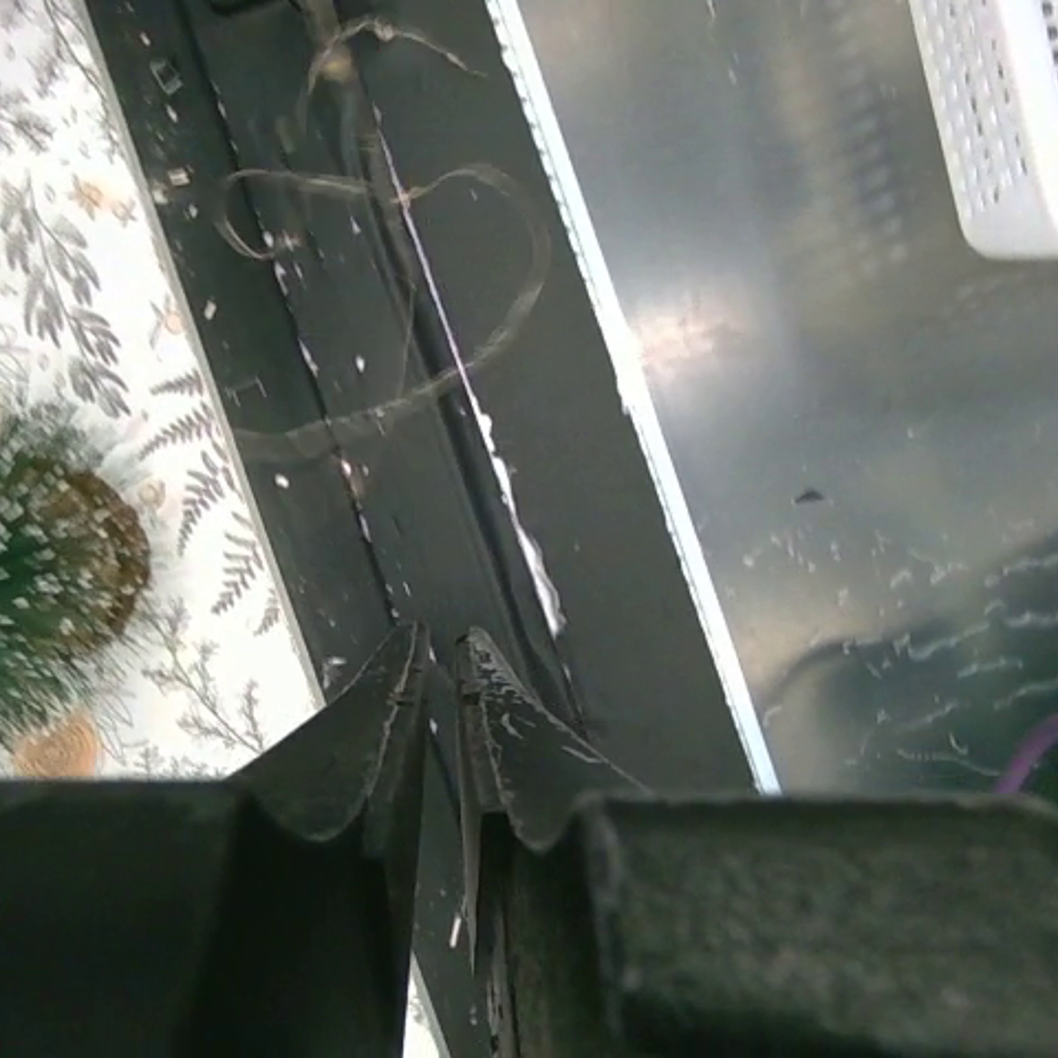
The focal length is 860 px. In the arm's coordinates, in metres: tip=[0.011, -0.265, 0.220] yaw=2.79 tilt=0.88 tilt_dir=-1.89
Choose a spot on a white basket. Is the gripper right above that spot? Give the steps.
White basket: at (1037, 82)
Where the gripper would land: (459, 589)
Offset right in the image ~ 0.167 m
Offset up in the image ~ 0.156 m
Image right, in the arm's axes = (cos(yaw), sin(yaw)) = (cos(2.79), sin(2.79)) = (-0.939, 0.344)
Image up, in the arm's axes = (-sin(yaw), cos(yaw)) = (-0.344, -0.939)
Move = offset right * image right + offset up * image up = 0.167 * (-0.939, 0.344) + 0.156 * (-0.344, -0.939) = (-0.210, -0.089) m
New position = tip + move = (0.011, -0.265) + (-0.210, -0.089) = (-0.199, -0.354) m
Distance to move = sqrt((-0.210)**2 + (-0.089)**2) = 0.228 m
Lined up (within 0.02 m)? 0.228 >= 0.02, so no
